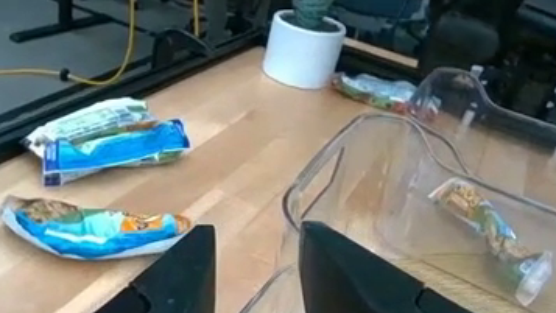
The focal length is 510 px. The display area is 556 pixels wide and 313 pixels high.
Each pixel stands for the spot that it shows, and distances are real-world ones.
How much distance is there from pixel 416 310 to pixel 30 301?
0.281 metres

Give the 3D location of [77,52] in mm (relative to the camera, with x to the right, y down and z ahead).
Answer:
(-1176, -612, 2813)

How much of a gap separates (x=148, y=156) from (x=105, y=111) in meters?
0.071

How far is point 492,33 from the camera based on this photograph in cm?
50.7

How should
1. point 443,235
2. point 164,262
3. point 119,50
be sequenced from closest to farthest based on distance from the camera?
point 164,262 < point 443,235 < point 119,50

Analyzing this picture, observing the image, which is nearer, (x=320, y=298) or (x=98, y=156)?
(x=320, y=298)

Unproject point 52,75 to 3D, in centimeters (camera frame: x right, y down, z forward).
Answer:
(-118.2, -42.6, 249.7)

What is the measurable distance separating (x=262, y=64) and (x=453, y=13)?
271 mm

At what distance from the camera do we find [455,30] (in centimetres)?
51.4

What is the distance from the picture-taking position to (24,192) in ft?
1.198

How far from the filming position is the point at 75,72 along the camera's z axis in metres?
2.587

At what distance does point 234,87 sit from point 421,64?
0.702 ft

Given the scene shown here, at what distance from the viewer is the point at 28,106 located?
7.180 feet

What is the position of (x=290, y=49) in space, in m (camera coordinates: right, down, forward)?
(0.013, -0.136, 0.651)

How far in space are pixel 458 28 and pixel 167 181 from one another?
31.4cm

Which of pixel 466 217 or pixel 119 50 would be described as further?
pixel 119 50

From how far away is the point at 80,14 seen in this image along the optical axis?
3.252 meters

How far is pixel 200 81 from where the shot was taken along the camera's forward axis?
2.023 feet

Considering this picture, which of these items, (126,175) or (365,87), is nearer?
(126,175)

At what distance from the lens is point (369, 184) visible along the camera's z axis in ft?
1.602

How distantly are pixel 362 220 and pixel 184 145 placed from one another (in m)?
0.166

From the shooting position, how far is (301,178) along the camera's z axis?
0.910ft

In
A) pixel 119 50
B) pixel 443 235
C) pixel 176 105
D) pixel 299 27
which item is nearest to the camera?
pixel 443 235
